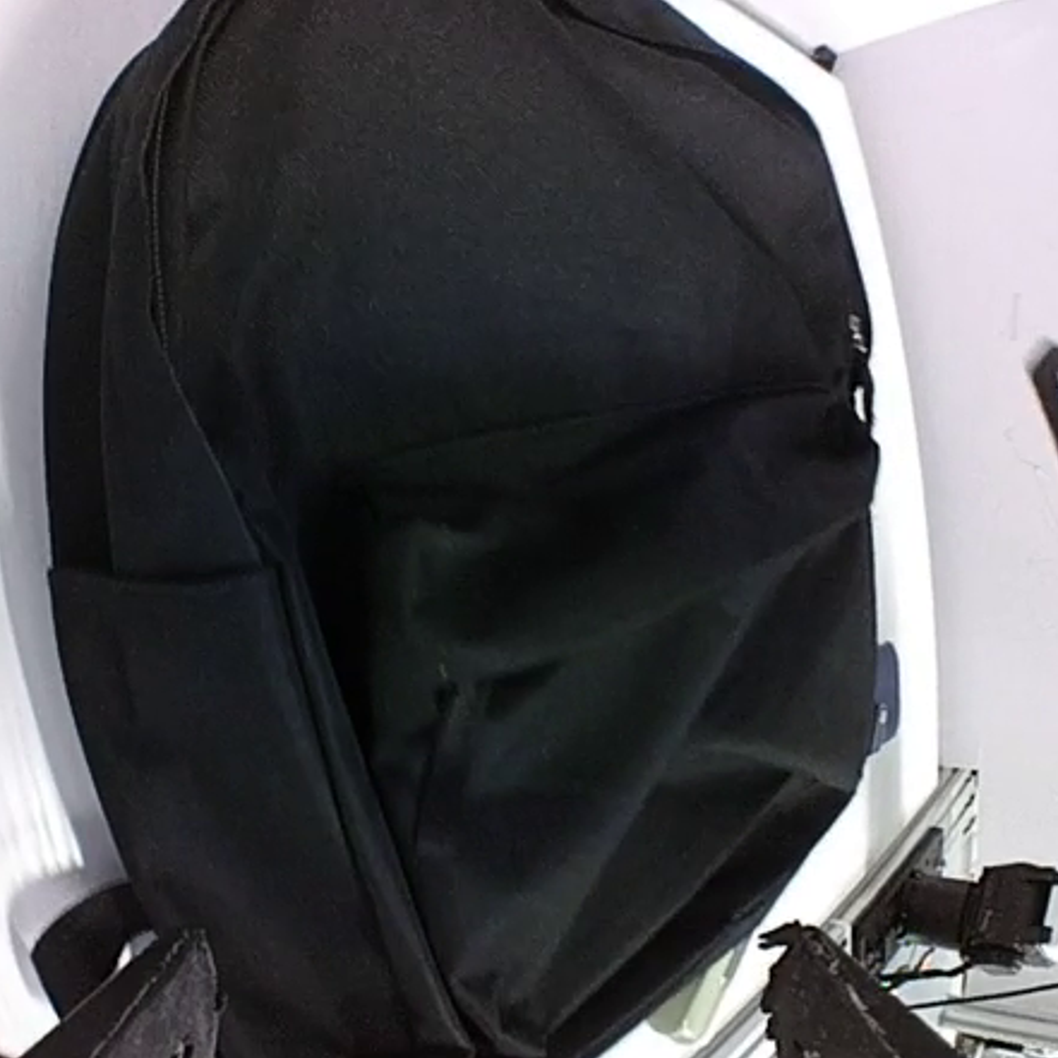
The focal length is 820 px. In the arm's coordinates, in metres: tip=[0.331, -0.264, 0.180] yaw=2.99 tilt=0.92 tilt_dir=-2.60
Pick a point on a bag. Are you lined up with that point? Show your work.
Bag: pixel (461, 452)
Where the gripper would land, going straight down: (124, 789)
Offset right in the picture ≈ 0.071 m
Offset up in the picture ≈ 0.090 m
Picture right, in the arm's axes = (cos(yaw), sin(yaw)) = (cos(2.99), sin(2.99)) = (-0.989, 0.151)
Picture up, in the arm's axes = (-sin(yaw), cos(yaw)) = (-0.151, -0.989)
Move = offset right × picture right + offset up × picture up = 0.071 × (-0.989, 0.151) + 0.090 × (-0.151, -0.989) = (-0.084, -0.078) m
Goal = tip + move = (0.331, -0.264) + (-0.084, -0.078) = (0.247, -0.342) m
Length of the move = √((-0.084)² + (-0.078)²) = 0.115 m
Lined up (within 0.02 m)? 0.115 ≥ 0.02, so no
